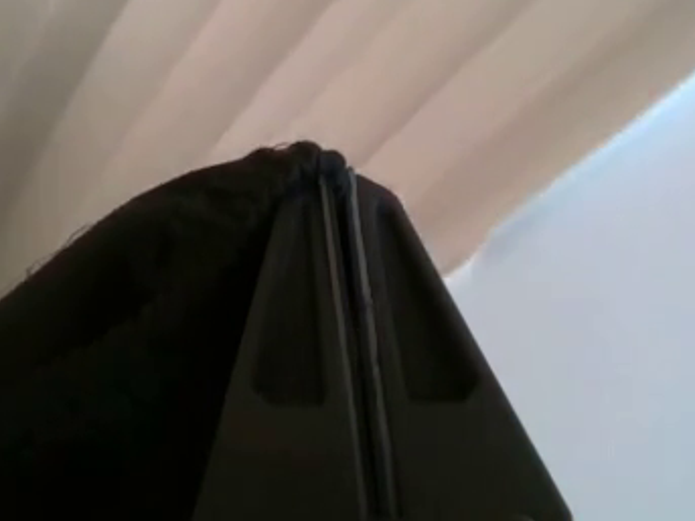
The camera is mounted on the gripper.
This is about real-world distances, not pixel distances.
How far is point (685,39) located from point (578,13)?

13.4 cm

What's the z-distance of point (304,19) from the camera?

75.7 cm

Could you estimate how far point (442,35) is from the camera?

78.7 cm

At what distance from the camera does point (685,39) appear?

79.3 cm

